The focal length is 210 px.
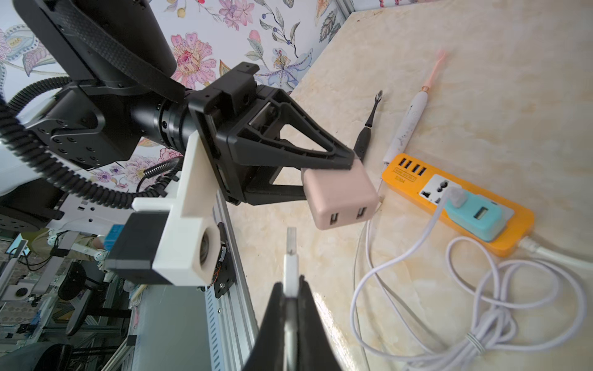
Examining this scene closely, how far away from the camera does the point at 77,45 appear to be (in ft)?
0.403

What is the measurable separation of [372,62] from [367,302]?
469 millimetres

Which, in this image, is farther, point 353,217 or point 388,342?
point 388,342

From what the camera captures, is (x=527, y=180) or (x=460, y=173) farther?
(x=460, y=173)

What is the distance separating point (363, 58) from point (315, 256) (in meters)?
0.458

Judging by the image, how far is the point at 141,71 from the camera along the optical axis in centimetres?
13.3

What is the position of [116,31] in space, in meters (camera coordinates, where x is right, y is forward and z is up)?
(-0.102, 0.121, 0.080)

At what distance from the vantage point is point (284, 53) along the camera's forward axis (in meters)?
0.703

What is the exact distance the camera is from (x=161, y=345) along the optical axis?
23.20 inches

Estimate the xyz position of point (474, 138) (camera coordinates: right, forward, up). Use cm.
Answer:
(25.5, 28.6, 5.1)

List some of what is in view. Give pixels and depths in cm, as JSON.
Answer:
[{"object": "electric toothbrush", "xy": [407, 128], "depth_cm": 34.0}, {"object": "teal adapter", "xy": [474, 218], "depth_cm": 19.6}, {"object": "pink two-port USB charger block", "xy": [340, 195], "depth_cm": 12.6}, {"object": "orange power strip", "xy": [411, 173], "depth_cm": 29.4}]

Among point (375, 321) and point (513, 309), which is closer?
point (513, 309)

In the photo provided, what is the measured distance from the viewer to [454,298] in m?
0.236

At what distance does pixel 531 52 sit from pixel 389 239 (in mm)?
306

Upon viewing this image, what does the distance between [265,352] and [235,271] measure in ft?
1.622

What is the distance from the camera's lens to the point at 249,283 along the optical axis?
46.4cm

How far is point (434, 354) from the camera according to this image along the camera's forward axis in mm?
226

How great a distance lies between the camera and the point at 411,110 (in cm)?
34.6
